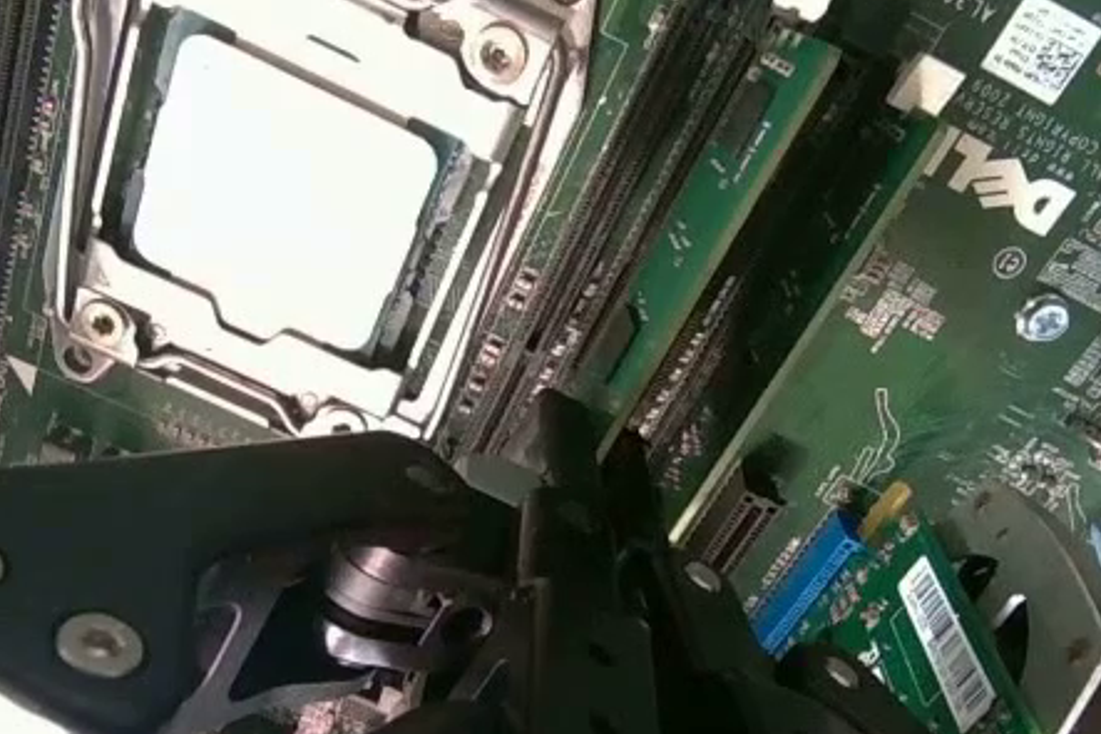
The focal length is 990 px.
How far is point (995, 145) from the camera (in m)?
0.150
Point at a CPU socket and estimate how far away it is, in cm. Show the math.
Location: (319, 128)
Opposite edges: (67, 138), (534, 206)
Apparent size = √((534 − 67)² + (206 − 138)²) = 472 px
Actual size ≈ 7.8 cm
Depth = focal length × actual size ÷ apparent size = 990 × 7.8 ÷ 472 = 16.4 cm
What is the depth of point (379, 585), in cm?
11.2
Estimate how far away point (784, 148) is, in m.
0.141
